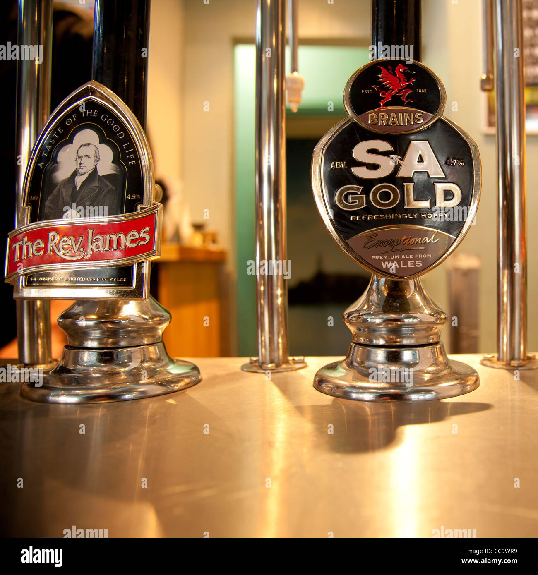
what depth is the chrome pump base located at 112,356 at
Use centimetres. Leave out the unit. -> 41.9
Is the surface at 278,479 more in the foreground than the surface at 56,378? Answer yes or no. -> Yes.
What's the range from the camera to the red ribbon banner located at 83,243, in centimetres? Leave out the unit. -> 40.9
